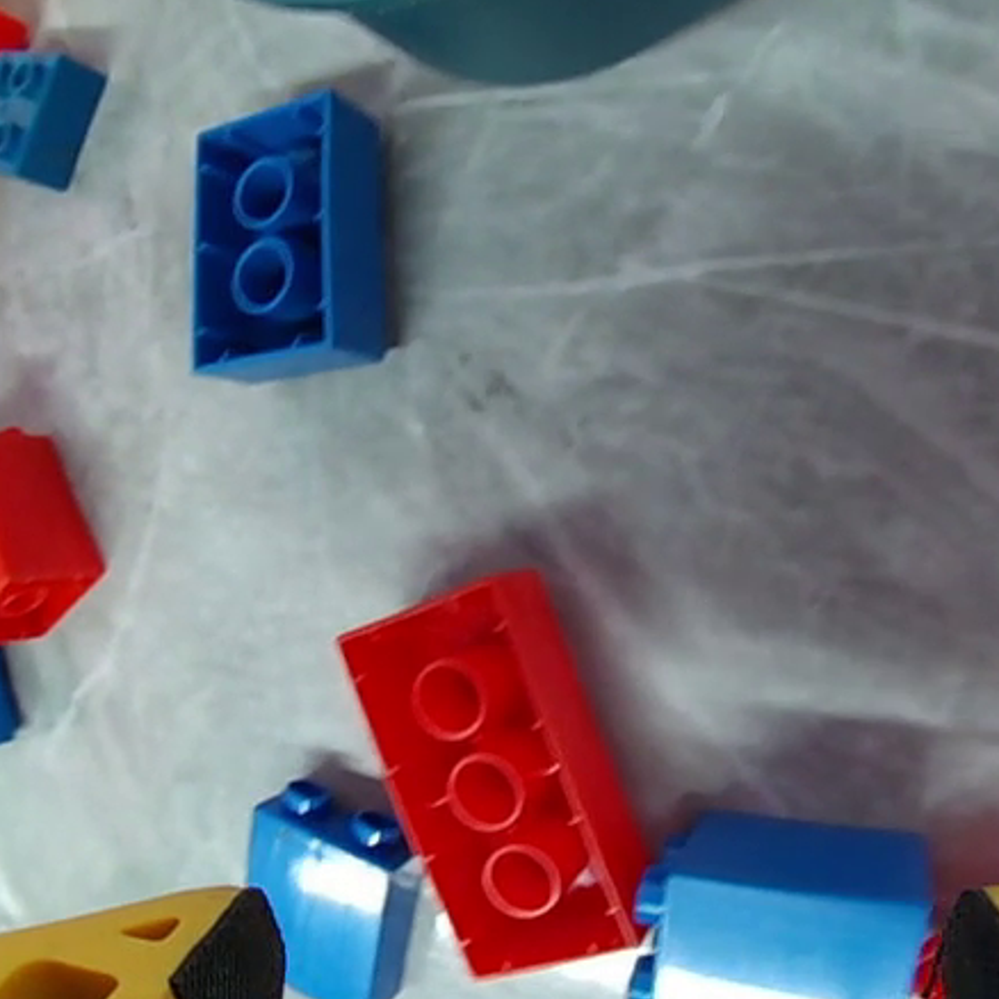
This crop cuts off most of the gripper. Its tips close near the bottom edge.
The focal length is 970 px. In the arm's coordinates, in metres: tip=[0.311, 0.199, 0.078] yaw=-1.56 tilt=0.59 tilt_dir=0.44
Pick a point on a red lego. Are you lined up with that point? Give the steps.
Red lego: pixel (509, 801)
Going straight down, the gripper lands at: (730, 777)
Offset right in the image ≈ -0.033 m
Offset up in the image ≈ -0.002 m
Image right, in the arm's axes = (cos(yaw), sin(yaw)) = (cos(-1.56), sin(-1.56)) = (0.011, -1.000)
Image up, in the arm's axes = (-sin(yaw), cos(yaw)) = (1.000, 0.011)
Move = offset right × image right + offset up × image up = -0.033 × (0.011, -1.000) + (-0.002) × (1.000, 0.011) = (-0.002, 0.033) m
Goal = tip + move = (0.311, 0.199) + (-0.002, 0.033) = (0.309, 0.232) m
Distance to move = √((-0.002)² + 0.033²) = 0.033 m
Lined up (within 0.02 m)? 0.033 ≥ 0.02, so no
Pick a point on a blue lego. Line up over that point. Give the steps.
Blue lego: pixel (790, 927)
Going straight down, the gripper lands at: (730, 777)
Offset right in the image ≈ 0.013 m
Offset up in the image ≈ -0.014 m
Image right, in the arm's axes = (cos(yaw), sin(yaw)) = (cos(-1.56), sin(-1.56)) = (0.011, -1.000)
Image up, in the arm's axes = (-sin(yaw), cos(yaw)) = (1.000, 0.011)
Move = offset right × image right + offset up × image up = 0.013 × (0.011, -1.000) + (-0.014) × (1.000, 0.011) = (-0.014, -0.013) m
Goal = tip + move = (0.311, 0.199) + (-0.014, -0.013) = (0.297, 0.186) m
Distance to move = √((-0.014)² + (-0.013)²) = 0.019 m
Lined up to begin with (within 0.02 m)? 0.019 < 0.02, so yes
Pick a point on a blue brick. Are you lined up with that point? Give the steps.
Blue brick: pixel (288, 297)
Going straight down, the gripper lands at: (730, 777)
Offset right in the image ≈ -0.072 m
Offset up in the image ≈ 0.083 m
Image right, in the arm's axes = (cos(yaw), sin(yaw)) = (cos(-1.56), sin(-1.56)) = (0.011, -1.000)
Image up, in the arm's axes = (-sin(yaw), cos(yaw)) = (1.000, 0.011)
Move = offset right × image right + offset up × image up = -0.072 × (0.011, -1.000) + 0.083 × (1.000, 0.011) = (0.082, 0.073) m
Goal = tip + move = (0.311, 0.199) + (0.082, 0.073) = (0.393, 0.272) m
Distance to move = √(0.082² + 0.073²) = 0.110 m
Lined up (within 0.02 m)? 0.110 ≥ 0.02, so no
